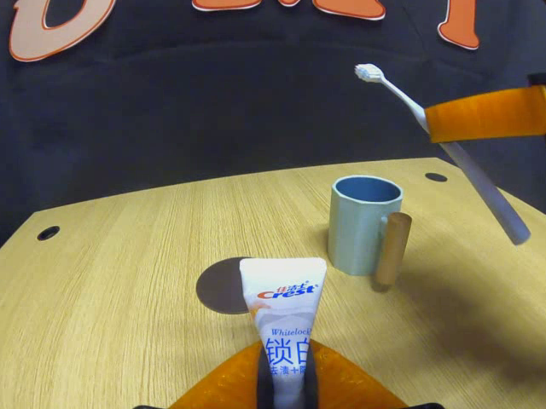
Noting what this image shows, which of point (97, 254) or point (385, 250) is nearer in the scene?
point (385, 250)

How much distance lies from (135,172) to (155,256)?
9.68 inches

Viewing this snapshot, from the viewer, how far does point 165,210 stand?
0.493 meters

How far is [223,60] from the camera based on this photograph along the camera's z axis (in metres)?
0.414

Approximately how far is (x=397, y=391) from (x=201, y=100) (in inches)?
21.56

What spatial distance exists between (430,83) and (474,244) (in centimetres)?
45.5

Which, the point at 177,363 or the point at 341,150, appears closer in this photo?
the point at 177,363

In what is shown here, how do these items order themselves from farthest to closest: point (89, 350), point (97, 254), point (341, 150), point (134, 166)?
point (341, 150)
point (134, 166)
point (97, 254)
point (89, 350)

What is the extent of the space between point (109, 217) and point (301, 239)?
378mm

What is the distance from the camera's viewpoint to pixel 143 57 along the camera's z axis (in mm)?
368

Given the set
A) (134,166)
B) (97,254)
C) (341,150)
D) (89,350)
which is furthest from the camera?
(341,150)

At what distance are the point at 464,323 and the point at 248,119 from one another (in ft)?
1.677

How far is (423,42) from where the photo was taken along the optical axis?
46.3cm

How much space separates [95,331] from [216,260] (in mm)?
190

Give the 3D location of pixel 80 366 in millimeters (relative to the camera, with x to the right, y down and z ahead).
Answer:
(-204, 182, 179)

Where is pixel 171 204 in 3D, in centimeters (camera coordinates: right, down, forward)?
(-20.0, -0.3, 51.3)

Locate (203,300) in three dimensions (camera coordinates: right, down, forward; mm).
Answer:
(-79, 121, 282)

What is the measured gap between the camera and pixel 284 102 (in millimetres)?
498

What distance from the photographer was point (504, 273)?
27.4 cm

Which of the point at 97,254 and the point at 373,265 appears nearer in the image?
the point at 373,265

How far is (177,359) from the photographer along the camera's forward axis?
8.15 inches

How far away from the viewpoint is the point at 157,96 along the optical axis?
427 mm

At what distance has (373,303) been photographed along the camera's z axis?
0.265 m
